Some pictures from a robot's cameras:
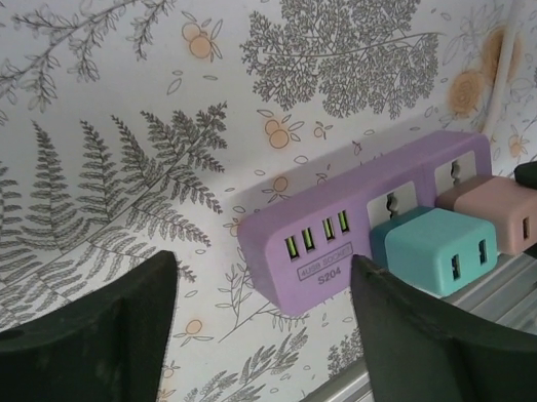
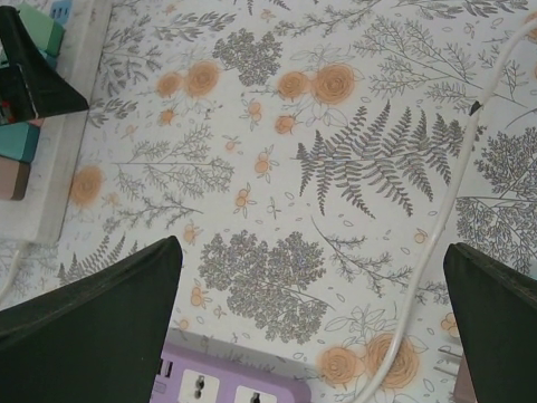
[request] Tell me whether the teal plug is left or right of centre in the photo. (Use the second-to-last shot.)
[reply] Right
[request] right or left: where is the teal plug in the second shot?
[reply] Left
